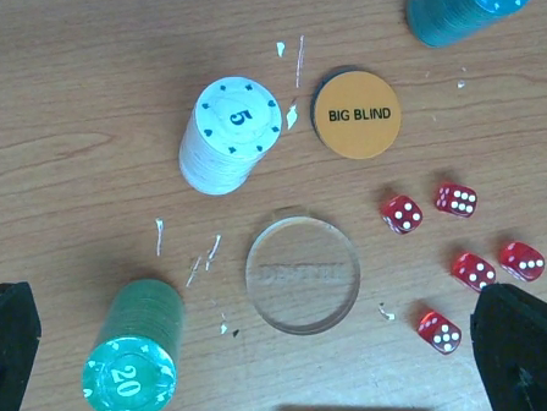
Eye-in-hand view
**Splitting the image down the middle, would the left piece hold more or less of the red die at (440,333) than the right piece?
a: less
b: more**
a: less

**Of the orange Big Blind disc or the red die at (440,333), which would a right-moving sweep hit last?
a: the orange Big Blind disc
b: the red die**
b: the red die

